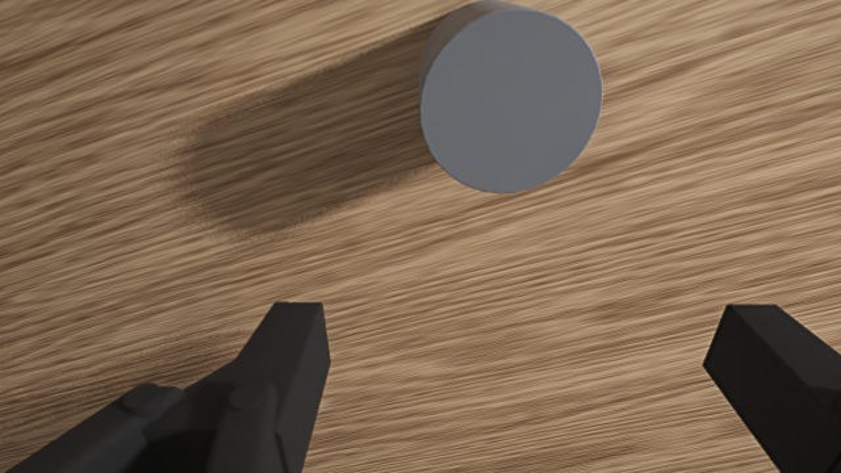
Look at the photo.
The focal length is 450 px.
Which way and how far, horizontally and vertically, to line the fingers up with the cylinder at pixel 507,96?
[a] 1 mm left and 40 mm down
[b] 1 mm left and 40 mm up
[b] 1 mm left and 40 mm up
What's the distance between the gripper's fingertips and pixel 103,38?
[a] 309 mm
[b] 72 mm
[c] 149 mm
[c] 149 mm
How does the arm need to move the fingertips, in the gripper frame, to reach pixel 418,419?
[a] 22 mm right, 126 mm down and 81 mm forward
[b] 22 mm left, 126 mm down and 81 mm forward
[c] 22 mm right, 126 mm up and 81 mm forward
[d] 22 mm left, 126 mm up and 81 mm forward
[b] 22 mm left, 126 mm down and 81 mm forward
